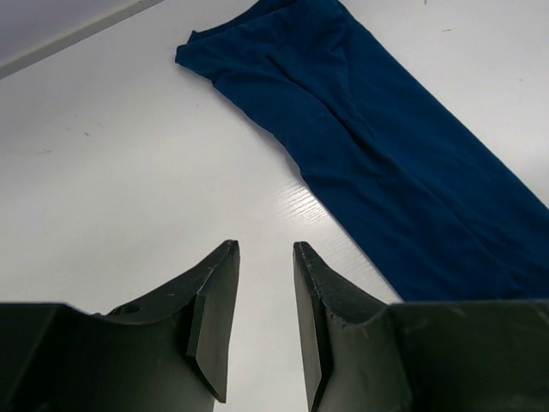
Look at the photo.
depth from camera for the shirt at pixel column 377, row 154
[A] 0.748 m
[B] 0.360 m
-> [B] 0.360 m
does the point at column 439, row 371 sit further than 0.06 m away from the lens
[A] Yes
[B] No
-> [B] No
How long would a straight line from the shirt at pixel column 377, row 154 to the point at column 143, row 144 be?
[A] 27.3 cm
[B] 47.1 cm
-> [A] 27.3 cm
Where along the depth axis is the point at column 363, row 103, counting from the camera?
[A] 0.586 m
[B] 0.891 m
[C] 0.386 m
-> [C] 0.386 m
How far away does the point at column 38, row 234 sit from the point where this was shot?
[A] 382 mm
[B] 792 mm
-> [A] 382 mm
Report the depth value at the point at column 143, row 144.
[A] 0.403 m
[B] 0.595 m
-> [A] 0.403 m
